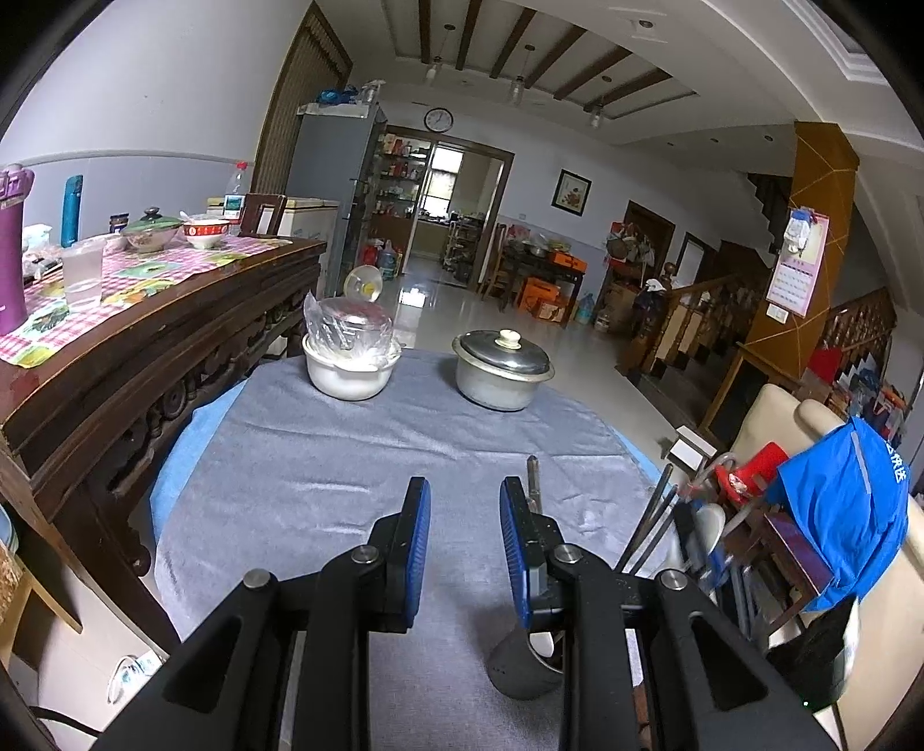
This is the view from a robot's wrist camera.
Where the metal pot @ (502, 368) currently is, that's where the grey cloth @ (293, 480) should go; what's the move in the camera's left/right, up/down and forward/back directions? 12 inches to the right, 6 inches up, 10 inches forward
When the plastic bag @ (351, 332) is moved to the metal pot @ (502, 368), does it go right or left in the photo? right
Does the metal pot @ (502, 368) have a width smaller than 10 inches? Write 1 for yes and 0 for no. 1
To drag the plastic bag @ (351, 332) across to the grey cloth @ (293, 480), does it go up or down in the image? down
